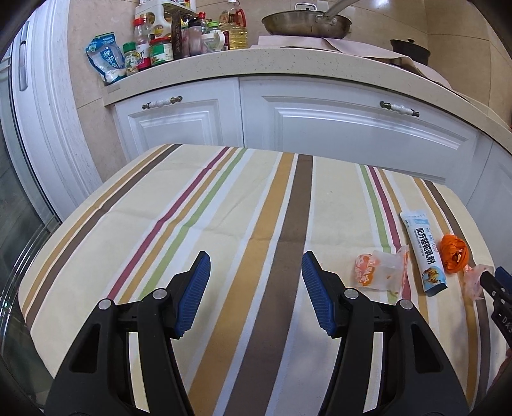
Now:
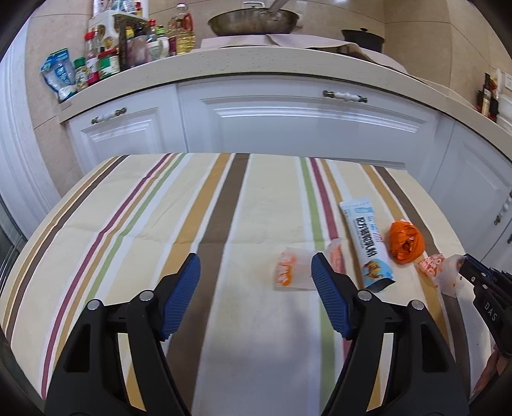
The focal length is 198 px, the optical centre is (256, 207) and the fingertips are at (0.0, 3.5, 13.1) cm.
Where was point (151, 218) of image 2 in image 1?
[219, 212]
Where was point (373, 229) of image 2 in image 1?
[431, 239]
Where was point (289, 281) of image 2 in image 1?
[369, 282]
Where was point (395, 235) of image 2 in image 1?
[447, 247]
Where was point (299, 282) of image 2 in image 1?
[376, 283]
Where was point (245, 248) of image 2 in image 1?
[323, 249]
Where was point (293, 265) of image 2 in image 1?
[376, 266]
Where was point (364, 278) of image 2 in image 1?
[424, 282]
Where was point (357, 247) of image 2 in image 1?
[418, 254]
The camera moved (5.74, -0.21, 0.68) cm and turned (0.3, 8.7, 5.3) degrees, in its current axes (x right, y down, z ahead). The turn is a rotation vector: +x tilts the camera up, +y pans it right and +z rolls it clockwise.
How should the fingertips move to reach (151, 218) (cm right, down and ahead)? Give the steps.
In image 1: (219, 212)
Lens distortion: too large to triangulate
Estimated depth ≈ 24.3 cm
Right of the camera ≈ -14.5 cm
Down from the camera ≈ 1.6 cm
From the fingertips = (right, down, depth) − fingertips = (-14.5, 1.6, 24.3) − (0.0, 3.5, 13.1) = (-14.5, -1.9, 11.2) cm
Would closing now pinch that exact spot? no
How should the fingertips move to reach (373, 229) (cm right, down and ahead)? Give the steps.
In image 1: (431, 239)
Lens distortion: too large to triangulate
Estimated depth ≈ 18.8 cm
Right of the camera ≈ 12.8 cm
Down from the camera ≈ 2.4 cm
From the fingertips = (right, down, depth) − fingertips = (12.8, 2.4, 18.8) − (0.0, 3.5, 13.1) = (12.8, -1.1, 5.7) cm
Would closing now pinch that exact spot? no
